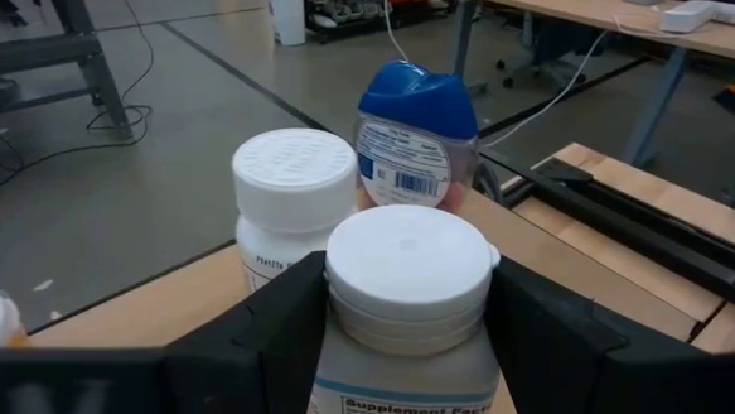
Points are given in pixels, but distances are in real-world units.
* **Euclidean distance the point at (x=51, y=167) to the point at (x=725, y=362):** 226 centimeters
* **farther from viewpoint the point at (x=75, y=217) vs the point at (x=520, y=85):** the point at (x=520, y=85)
* **far object the point at (x=725, y=362) vs the point at (x=567, y=169):** the point at (x=567, y=169)
* **nearer of the point at (x=163, y=112) and the point at (x=51, y=167):** the point at (x=51, y=167)
* **depth to the point at (x=225, y=30):** 326 centimeters
* **real distance the point at (x=520, y=85) to the point at (x=163, y=112):** 222 centimeters
